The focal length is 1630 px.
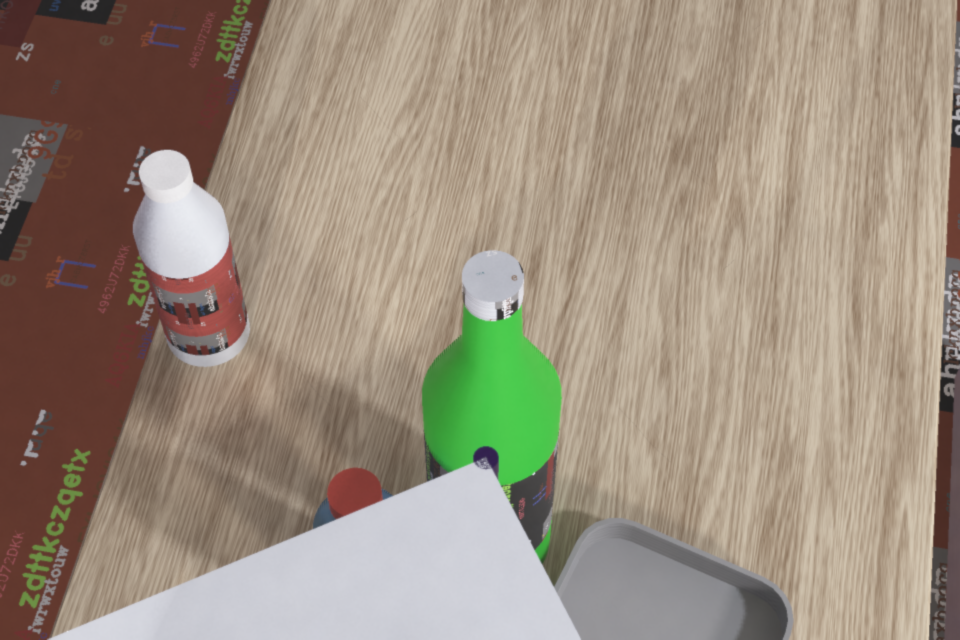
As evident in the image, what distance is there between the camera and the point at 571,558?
1005 mm

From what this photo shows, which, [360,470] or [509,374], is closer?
[509,374]

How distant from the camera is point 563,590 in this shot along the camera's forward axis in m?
1.015

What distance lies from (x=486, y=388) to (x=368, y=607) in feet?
1.181

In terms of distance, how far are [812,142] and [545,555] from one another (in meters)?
0.393

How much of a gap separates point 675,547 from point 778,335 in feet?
0.619

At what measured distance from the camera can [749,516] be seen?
3.439 feet

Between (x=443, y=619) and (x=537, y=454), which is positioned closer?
(x=443, y=619)

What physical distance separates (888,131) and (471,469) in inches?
31.27

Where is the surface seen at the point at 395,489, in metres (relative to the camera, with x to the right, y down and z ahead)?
(-0.055, 0.110, 1.059)

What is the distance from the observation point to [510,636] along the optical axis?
0.478 m

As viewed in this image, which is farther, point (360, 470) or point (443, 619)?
point (360, 470)

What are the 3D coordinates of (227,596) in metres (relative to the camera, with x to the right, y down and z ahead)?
(-0.075, 0.082, 0.485)

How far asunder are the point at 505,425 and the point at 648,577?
0.725 feet

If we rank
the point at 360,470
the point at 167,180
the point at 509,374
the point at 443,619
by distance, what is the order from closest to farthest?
the point at 443,619, the point at 509,374, the point at 360,470, the point at 167,180

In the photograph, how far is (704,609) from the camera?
1011 millimetres

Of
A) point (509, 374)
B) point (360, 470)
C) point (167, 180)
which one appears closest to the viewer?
point (509, 374)

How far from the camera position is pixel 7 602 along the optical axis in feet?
5.543

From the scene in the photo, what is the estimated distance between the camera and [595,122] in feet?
4.003

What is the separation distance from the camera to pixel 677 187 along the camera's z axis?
1188 millimetres

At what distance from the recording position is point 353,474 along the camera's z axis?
0.902 m

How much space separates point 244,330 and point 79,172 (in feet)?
3.137

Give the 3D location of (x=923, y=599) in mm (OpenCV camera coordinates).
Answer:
(277, 175, 1018)
